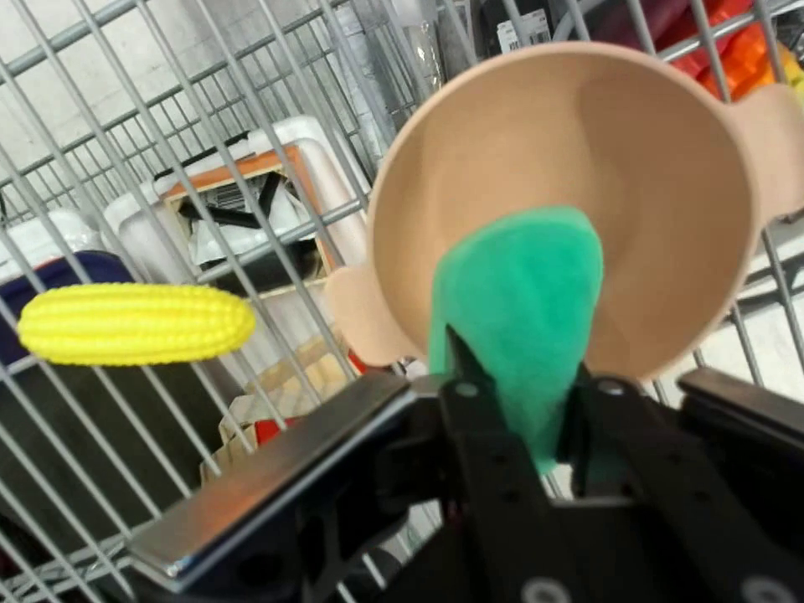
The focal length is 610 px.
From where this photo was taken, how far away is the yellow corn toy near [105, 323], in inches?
9.3 in or so.
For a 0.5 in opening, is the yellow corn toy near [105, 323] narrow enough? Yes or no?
No.
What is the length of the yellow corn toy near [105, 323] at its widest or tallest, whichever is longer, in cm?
It's about 8.9 cm long.
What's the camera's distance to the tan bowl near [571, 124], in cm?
It's 21.5 cm away.
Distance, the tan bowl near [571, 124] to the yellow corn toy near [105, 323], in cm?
About 18.8 cm apart.
